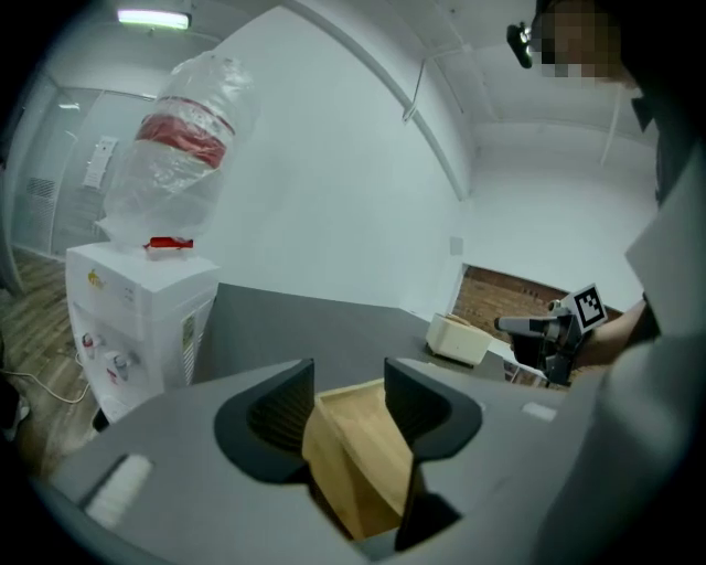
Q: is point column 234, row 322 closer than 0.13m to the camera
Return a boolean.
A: False
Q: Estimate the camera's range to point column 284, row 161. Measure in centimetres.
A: 49.8
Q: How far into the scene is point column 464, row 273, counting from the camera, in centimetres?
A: 161.0
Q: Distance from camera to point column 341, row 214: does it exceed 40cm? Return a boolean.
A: True
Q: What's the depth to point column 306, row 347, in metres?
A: 0.347
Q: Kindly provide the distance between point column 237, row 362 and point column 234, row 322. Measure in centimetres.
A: 13.3
